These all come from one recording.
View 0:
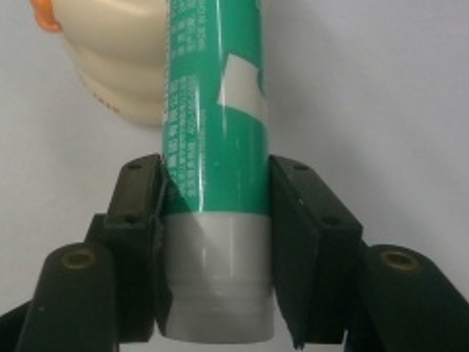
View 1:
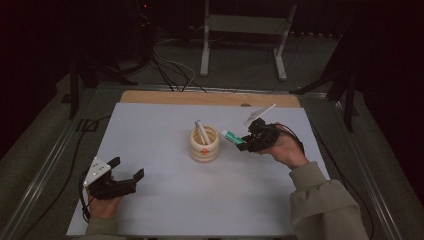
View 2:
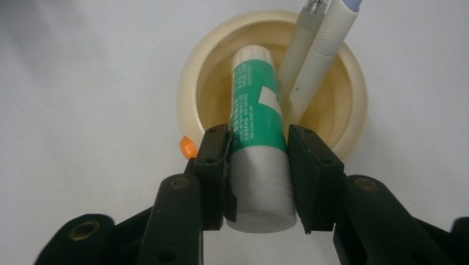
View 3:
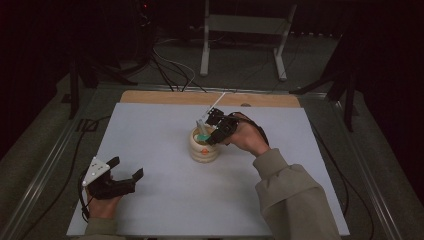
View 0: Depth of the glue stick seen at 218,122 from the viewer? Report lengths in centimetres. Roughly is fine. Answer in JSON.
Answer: {"estimate_cm": 9}
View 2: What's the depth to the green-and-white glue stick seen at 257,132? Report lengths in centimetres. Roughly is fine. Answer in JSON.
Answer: {"estimate_cm": 9}
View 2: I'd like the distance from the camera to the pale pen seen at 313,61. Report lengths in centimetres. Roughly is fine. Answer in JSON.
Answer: {"estimate_cm": 12}
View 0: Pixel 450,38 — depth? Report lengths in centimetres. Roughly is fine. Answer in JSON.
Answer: {"estimate_cm": 26}
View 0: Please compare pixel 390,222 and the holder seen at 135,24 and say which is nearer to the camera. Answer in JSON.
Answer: {"estimate": "holder seen at 135,24"}
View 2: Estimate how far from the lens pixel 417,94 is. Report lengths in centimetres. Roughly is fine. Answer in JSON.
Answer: {"estimate_cm": 21}
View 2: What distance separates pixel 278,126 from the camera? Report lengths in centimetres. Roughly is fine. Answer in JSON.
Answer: {"estimate_cm": 10}
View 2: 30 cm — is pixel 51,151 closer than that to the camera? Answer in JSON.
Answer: {"estimate": true}
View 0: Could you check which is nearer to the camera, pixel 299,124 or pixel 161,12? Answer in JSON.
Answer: {"estimate": "pixel 161,12"}
